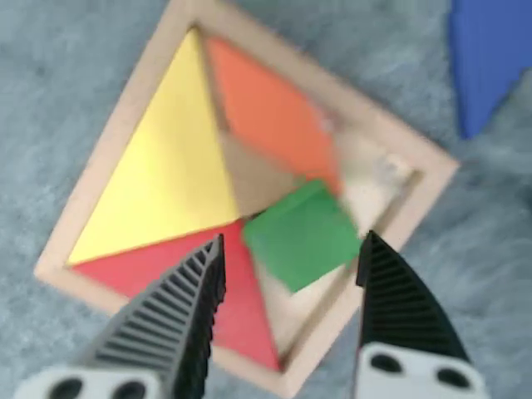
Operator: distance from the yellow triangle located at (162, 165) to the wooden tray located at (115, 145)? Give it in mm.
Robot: That's roughly 18 millimetres.
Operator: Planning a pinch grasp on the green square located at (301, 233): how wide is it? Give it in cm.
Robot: Around 4 centimetres, I'd say.
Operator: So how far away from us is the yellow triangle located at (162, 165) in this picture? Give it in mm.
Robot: I'd estimate 140 millimetres.
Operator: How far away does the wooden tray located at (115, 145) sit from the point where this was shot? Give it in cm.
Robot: I'd say 14 centimetres.
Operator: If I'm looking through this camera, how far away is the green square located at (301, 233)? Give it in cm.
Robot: Close to 14 centimetres.
